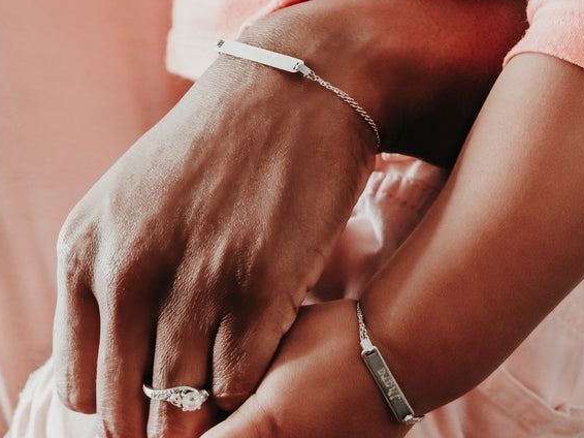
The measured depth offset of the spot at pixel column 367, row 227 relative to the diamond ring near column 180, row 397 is 5.7 cm.
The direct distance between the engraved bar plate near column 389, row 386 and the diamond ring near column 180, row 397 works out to 6.5 cm.
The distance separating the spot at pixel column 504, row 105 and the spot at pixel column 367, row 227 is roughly 8.1 cm.
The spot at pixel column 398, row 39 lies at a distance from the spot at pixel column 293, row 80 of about 3.9 cm.
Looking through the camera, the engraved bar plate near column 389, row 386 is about 34.4 cm away.
